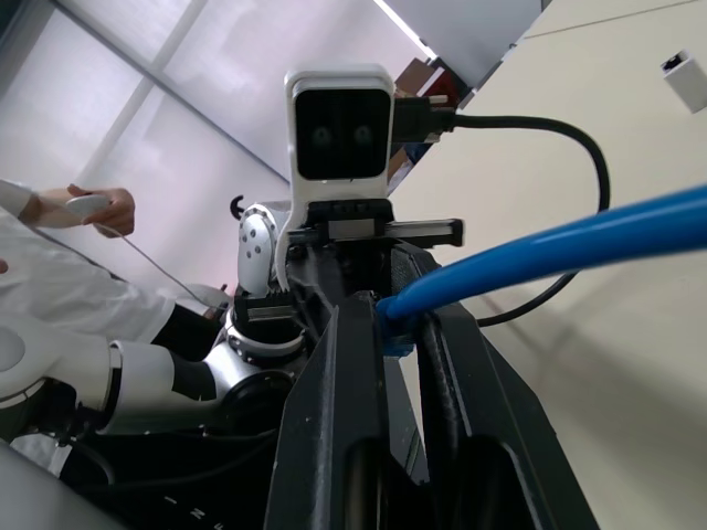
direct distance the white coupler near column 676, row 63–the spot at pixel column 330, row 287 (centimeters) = 26.3
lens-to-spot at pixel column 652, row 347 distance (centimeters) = 21.0
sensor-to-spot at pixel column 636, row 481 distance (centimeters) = 18.2
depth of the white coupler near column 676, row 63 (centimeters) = 25.9
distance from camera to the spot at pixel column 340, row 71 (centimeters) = 16.5
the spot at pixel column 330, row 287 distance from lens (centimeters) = 15.6
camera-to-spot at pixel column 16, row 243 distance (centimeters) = 88.6
